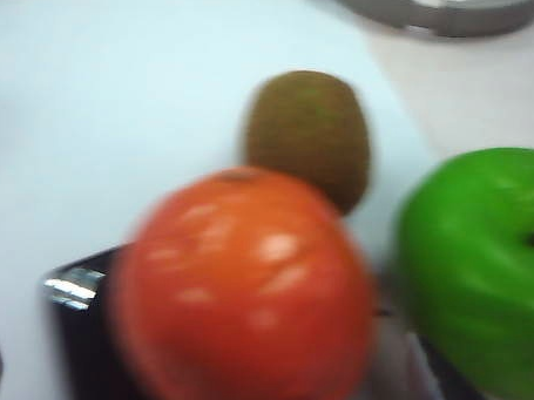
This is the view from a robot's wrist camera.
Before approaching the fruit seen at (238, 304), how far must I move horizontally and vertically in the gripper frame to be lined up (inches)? 0.2 in right, then 0.8 in down
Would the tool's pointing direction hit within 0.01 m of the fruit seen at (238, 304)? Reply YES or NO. NO
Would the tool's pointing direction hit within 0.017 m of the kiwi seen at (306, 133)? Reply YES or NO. NO
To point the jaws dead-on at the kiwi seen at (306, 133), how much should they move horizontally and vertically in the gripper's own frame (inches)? 1.2 in right, then 0.9 in down
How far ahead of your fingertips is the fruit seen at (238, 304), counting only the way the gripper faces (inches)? 1.1 in
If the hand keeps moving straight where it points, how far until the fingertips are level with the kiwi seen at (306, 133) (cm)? 11.6 cm
